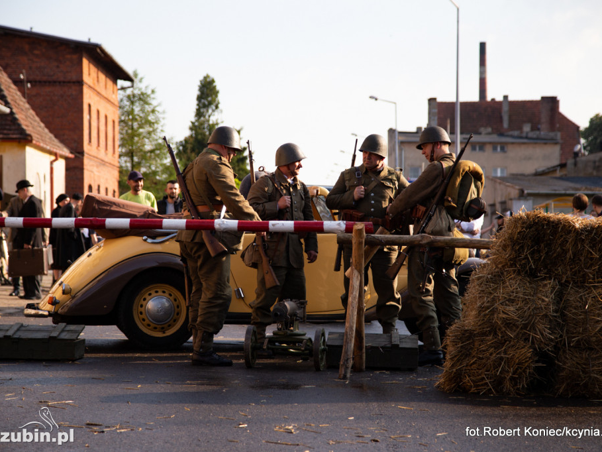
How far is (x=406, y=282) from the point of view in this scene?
8275 millimetres

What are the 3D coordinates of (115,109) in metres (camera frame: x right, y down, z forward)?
(-12.21, -7.66, 50.55)

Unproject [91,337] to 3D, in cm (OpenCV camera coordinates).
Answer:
(-251, 133, 921)

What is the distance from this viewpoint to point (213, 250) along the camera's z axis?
7128 mm

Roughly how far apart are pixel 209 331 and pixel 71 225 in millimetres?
1585

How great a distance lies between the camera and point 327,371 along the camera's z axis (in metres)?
6.91

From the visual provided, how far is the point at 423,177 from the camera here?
740 centimetres

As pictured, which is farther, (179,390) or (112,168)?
(112,168)

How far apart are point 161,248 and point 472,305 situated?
3.49m

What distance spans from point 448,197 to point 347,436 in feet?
11.2

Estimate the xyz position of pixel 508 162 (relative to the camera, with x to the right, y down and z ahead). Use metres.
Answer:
(21.40, -6.60, 79.28)

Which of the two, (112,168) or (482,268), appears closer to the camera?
(482,268)

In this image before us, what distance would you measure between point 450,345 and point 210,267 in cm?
243

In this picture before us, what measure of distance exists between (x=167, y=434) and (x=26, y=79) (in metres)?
40.5

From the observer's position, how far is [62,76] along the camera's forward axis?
41546 mm

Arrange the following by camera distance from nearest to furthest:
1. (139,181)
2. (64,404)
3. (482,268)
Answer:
(64,404), (482,268), (139,181)

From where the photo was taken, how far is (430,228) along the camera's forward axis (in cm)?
735

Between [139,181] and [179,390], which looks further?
[139,181]

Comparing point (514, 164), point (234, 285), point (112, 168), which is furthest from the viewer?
point (514, 164)

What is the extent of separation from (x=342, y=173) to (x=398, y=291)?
56.0 inches

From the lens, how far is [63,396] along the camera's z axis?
18.0 ft

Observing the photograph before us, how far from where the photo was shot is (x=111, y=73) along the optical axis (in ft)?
161

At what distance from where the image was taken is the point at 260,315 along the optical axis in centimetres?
753
